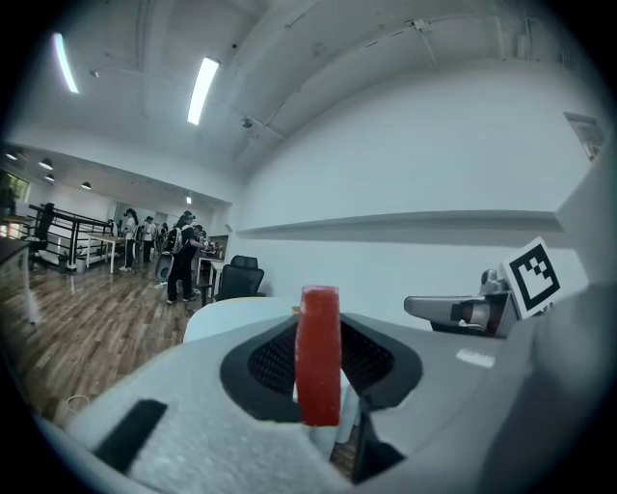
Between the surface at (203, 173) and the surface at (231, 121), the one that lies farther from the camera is the surface at (203, 173).
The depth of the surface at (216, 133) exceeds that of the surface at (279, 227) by 0.3 m.
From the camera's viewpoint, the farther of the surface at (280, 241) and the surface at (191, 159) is the surface at (191, 159).
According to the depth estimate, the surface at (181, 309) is 1.7 m from the camera.
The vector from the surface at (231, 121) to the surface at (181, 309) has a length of 3.2 m.
